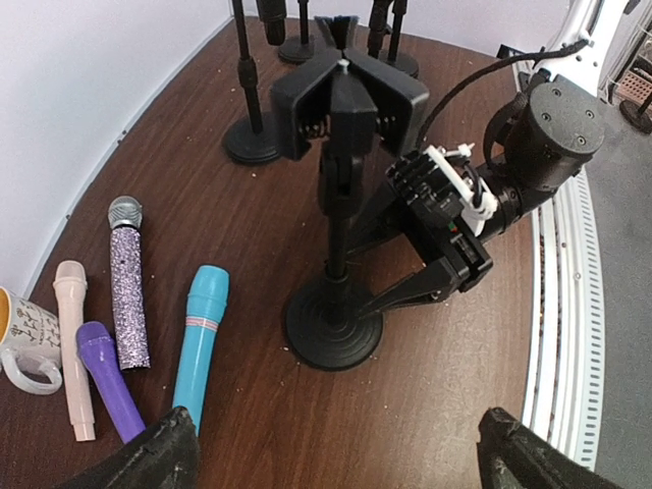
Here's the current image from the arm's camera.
From the camera, the point at (280, 174) is more distant than the point at (419, 360) by 11.3 cm.
From the lens, the point at (88, 58) is about 40.4 cm away.
The point at (252, 172) appears at a camera distance of 47.9 cm.
The distance from the point at (253, 51) to the point at (88, 58) is 34.9 cm.
A string stretched from the point at (280, 174) to the point at (226, 445) would measure 35.9 cm.
